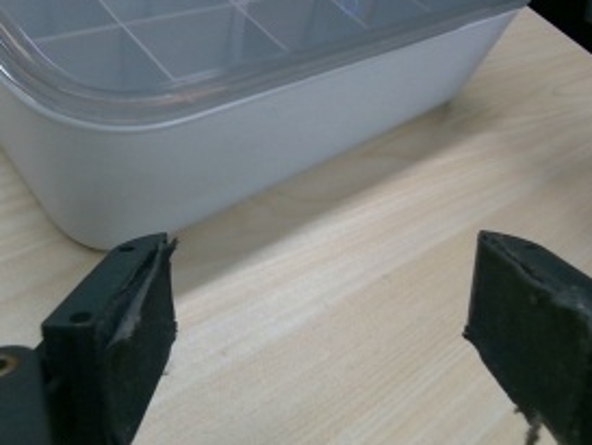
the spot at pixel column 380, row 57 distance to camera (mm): 208
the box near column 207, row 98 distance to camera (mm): 151
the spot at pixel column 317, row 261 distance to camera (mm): 228
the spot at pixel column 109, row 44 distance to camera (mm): 155
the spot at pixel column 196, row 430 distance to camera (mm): 167
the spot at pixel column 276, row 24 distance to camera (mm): 199
